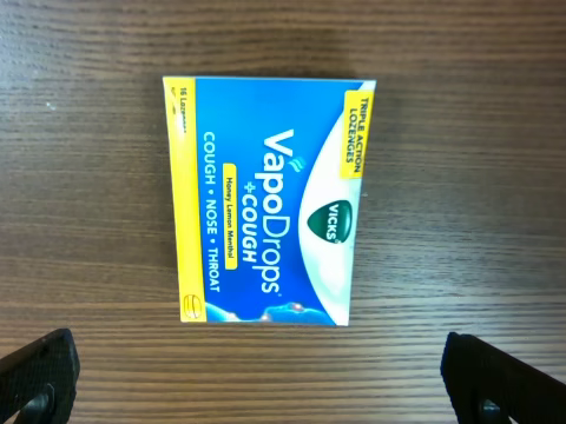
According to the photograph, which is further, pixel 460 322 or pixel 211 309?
pixel 460 322

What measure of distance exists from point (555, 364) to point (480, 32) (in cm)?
20.0

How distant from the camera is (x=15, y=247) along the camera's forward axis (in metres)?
0.195

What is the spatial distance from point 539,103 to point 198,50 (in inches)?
6.19

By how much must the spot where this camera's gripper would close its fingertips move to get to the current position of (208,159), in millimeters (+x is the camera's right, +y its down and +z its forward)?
(-26, -55, 56)

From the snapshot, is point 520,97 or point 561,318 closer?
point 520,97

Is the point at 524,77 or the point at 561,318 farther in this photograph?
the point at 561,318

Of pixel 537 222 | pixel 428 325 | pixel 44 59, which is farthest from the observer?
pixel 428 325

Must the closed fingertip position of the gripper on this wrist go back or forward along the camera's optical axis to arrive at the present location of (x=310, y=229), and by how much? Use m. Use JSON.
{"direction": "forward", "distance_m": 0.067}

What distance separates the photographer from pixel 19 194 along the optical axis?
185mm

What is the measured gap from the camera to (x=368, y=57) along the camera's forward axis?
16.9cm

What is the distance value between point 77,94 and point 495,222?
0.213 meters

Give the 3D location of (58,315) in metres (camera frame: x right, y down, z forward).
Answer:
(-0.127, 0.058, 0.211)

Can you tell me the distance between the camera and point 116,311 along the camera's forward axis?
0.694 ft

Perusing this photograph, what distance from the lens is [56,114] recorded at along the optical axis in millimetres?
172

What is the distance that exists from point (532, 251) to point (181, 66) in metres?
0.202

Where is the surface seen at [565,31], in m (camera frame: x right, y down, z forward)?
(0.122, -0.079, 0.168)

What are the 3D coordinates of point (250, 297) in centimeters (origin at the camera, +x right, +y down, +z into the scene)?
(-1.5, 3.9, 17.5)

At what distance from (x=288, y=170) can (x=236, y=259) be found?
0.150 ft

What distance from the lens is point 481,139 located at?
0.184m

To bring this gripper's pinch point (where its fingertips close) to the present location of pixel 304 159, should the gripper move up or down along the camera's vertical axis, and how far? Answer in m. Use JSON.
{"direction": "up", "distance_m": 0.055}

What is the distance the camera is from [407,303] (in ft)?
0.709

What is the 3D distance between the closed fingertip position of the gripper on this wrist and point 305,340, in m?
0.135

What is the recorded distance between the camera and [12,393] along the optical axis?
6.8cm

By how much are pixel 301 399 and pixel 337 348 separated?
0.045 metres

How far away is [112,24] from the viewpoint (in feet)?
0.524

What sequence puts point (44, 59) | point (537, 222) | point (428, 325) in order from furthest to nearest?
point (428, 325), point (537, 222), point (44, 59)
